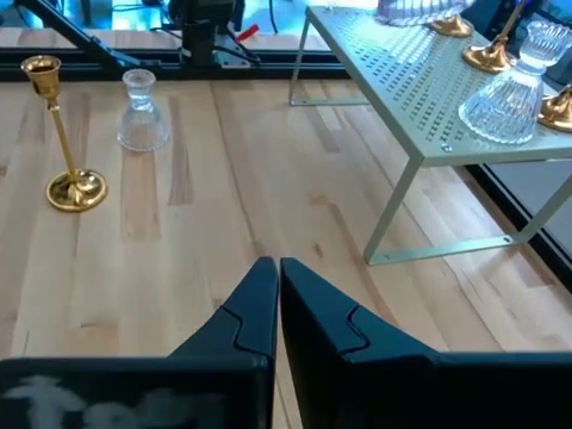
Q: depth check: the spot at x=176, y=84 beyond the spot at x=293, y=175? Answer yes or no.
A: Yes.
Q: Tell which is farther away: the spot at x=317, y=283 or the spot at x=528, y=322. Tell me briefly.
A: Looks like the spot at x=528, y=322.
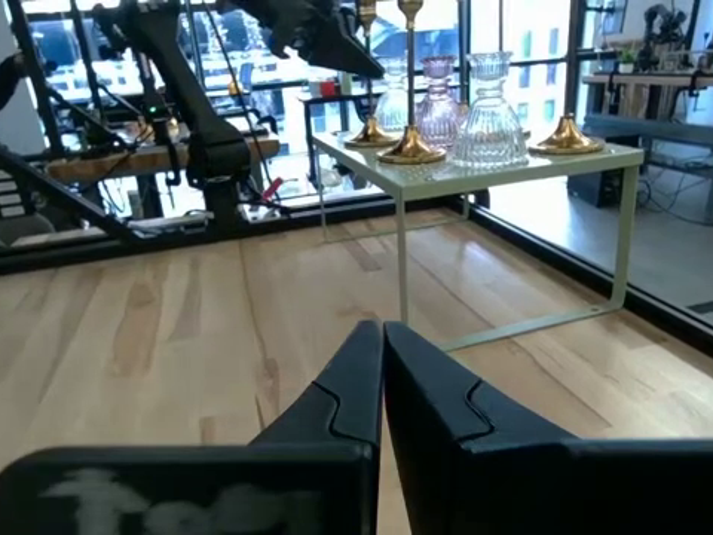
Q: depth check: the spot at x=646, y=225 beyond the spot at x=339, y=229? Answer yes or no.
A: Yes.
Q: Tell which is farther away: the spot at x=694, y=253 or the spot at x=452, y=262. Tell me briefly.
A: Looks like the spot at x=694, y=253.
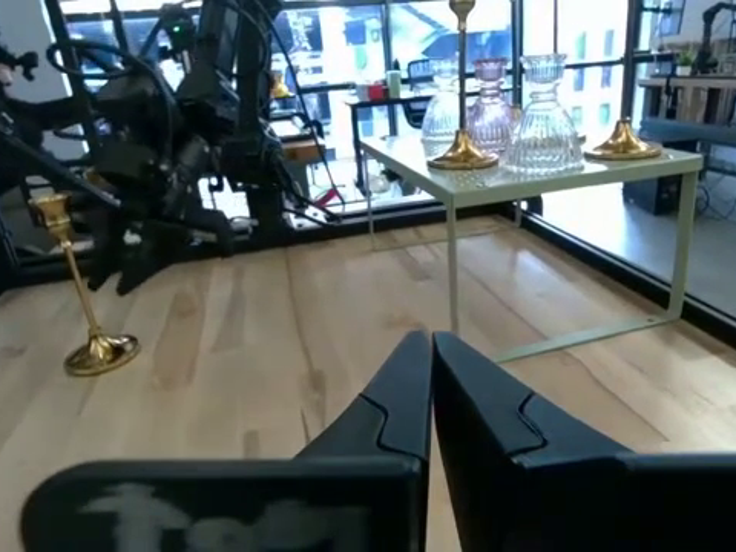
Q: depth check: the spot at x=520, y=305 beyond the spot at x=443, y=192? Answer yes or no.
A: Yes.
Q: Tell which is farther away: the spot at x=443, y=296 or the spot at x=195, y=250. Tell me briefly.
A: Looks like the spot at x=195, y=250.
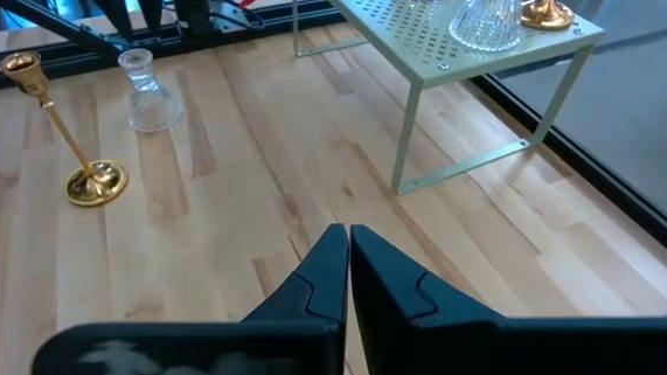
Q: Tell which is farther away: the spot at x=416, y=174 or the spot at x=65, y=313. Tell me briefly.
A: Looks like the spot at x=416, y=174.
